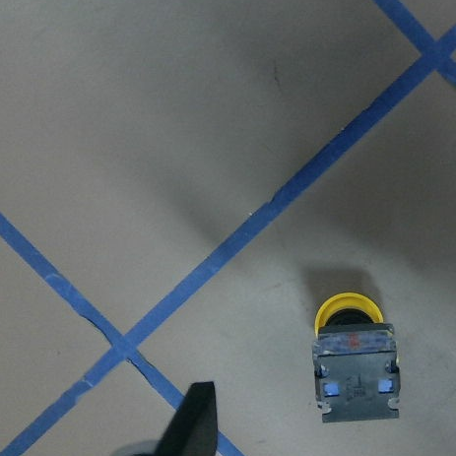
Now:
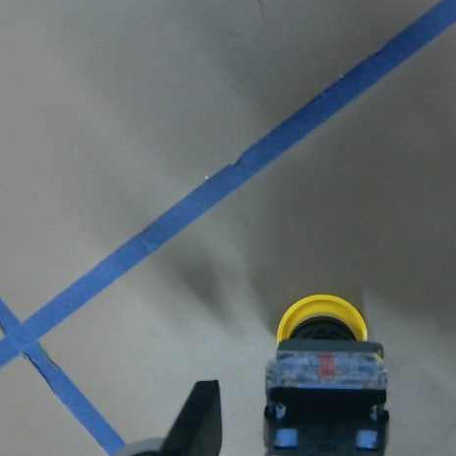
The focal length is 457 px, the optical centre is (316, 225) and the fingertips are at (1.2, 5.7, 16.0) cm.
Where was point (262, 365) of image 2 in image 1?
[306, 349]
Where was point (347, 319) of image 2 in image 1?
[366, 309]
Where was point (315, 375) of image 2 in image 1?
[346, 346]
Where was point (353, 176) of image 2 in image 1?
[359, 201]
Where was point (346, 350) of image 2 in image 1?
[366, 329]
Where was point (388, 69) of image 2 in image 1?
[377, 119]
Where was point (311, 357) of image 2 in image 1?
[342, 335]
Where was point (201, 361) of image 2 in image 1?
[260, 352]
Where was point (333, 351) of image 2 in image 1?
[357, 331]
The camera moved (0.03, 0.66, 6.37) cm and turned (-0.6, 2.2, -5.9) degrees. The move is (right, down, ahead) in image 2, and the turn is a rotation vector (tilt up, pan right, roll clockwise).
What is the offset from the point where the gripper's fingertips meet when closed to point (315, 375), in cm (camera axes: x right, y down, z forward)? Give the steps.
In image 1: (346, 346)
Lens distortion: small
With the camera's turn undone = (346, 346) rotated by (0.6, -2.2, 5.9) degrees = (316, 342)
Parallax in y = 342 - 375 = -33 px
Pixels from centre = 342 - 225 = 117 px
Depth = (focal length · move down - pixels from centre · move ahead) / parallax = (457 · 0.66 - 117 · 6.37) / (-33) = (301.62 - 745.29) / (-33) = -443.67 / (-33) = 13.4 cm
Right of the camera = (x - centre x) · depth / focal length = (315 - 316) · 13.4 / 457 = 0.0 cm
Down from the camera = (y - centre y) · depth / focal length = (375 - 225) · 13.4 / 457 = 4.4 cm
From the fingertips = (right, down, depth) - fingertips = (0.0, 4.4, 13.4) - (1.2, 5.7, 16.0) = (-1.2, -1.3, -2.6) cm
Would the fingertips close on that exact spot? maybe
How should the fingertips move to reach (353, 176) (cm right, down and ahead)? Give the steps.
In image 1: (359, 201)
Lens distortion: small
With the camera's turn undone = (359, 201) rotated by (0.6, -2.2, 5.9) degrees = (344, 200)
Parallax in y = 200 - 176 = 24 px
Pixels from centre = 200 - 225 = -25 px
Depth = (focal length · move down - pixels from centre · move ahead) / parallax = (457 · 0.66 - (-25) · 6.37) / 24 = (301.62 - (-159.25)) / 24 = 460.87 / 24 = 19.2 cm
Right of the camera = (x - centre x) · depth / focal length = (353 - 316) · 19.2 / 457 = 1.6 cm
Down from the camera = (y - centre y) · depth / focal length = (176 - 225) · 19.2 / 457 = -2.1 cm
From the fingertips = (right, down, depth) - fingertips = (1.6, -2.1, 19.2) - (1.2, 5.7, 16.0) = (0.4, -7.8, 3.2) cm
Would the fingertips close on that exact spot? no
